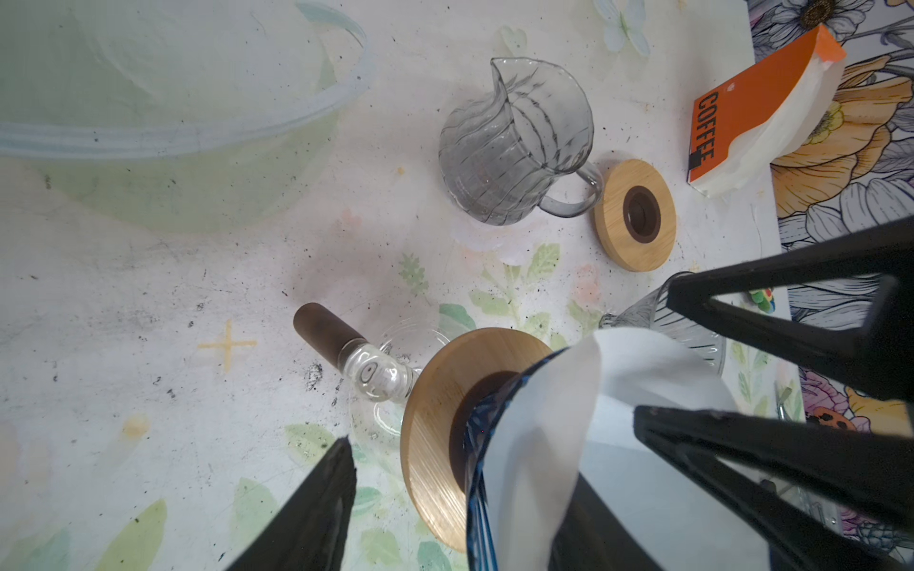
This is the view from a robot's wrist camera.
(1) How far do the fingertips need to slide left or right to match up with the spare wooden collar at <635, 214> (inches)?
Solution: right: 8.8 inches
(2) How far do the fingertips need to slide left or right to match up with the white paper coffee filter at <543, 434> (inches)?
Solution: right: 1.1 inches
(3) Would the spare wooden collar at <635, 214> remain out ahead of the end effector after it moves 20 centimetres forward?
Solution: yes
